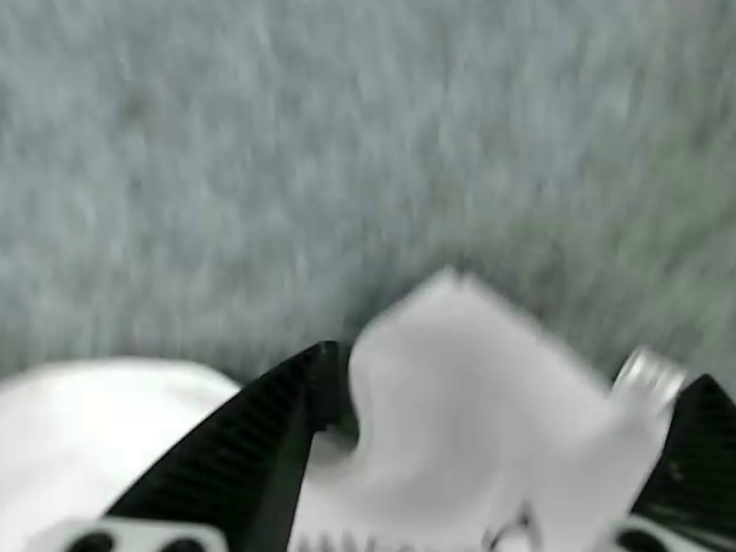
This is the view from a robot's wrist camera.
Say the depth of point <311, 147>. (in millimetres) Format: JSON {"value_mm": 113}
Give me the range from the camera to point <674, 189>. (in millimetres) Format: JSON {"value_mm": 121}
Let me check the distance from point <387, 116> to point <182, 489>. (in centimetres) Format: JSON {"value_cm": 7.7}
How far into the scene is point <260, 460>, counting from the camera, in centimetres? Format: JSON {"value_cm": 9.2}
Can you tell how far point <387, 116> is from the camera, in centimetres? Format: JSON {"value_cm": 11.1}
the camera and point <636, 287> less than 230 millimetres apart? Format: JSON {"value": true}
